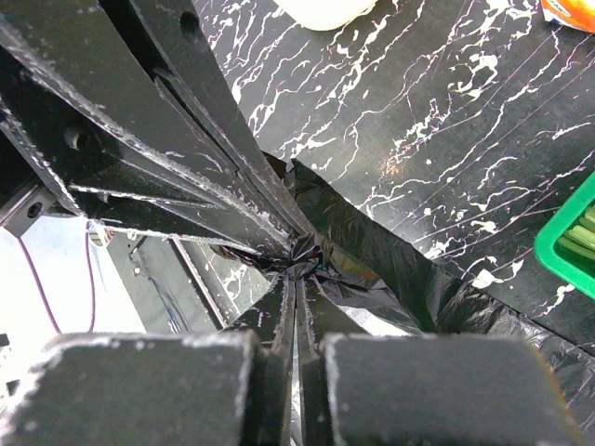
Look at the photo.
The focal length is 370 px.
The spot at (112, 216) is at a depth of 12.9 centimeters.
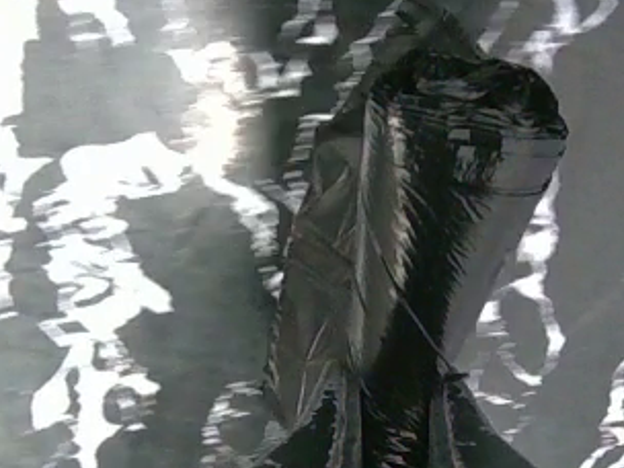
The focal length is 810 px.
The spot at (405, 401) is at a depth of 12.5 centimeters.
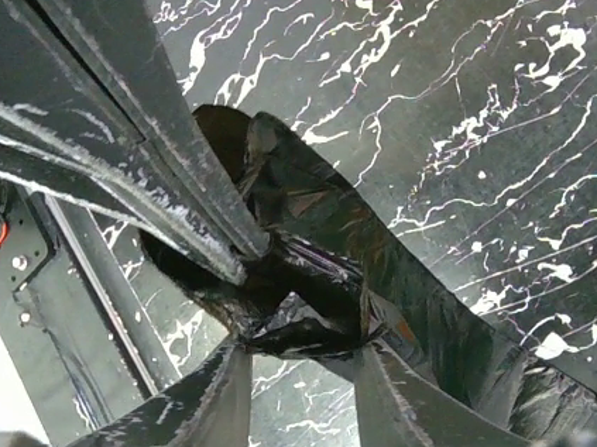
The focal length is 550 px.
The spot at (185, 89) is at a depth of 49.7 centimeters.
